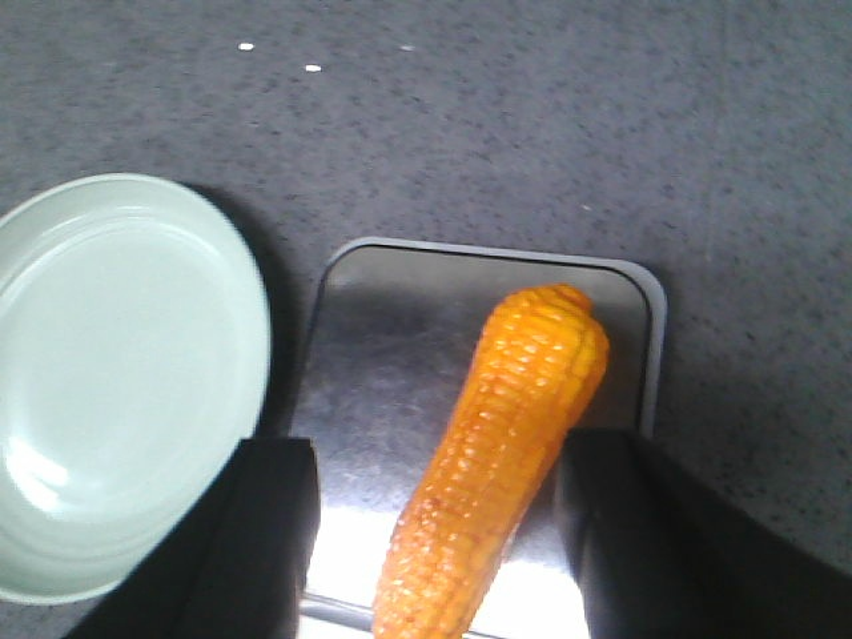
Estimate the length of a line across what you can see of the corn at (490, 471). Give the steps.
Physical size: about 3.5 cm
Opposite edges: (439, 446), (535, 494)
Size in pixels = sqrt((535 - 439)^2 + (494 - 446)^2) = 107 px
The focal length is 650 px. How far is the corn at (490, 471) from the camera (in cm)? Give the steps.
Depth = focal length * physical size / size in pixels = 650 * 3.5 / 107 = 21.3 cm
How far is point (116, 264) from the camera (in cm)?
34.5
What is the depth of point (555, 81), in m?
0.328
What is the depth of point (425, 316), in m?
0.277
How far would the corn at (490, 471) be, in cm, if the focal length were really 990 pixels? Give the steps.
Depth = focal length * physical size / size in pixels = 990 * 3.5 / 107 = 32.4 cm
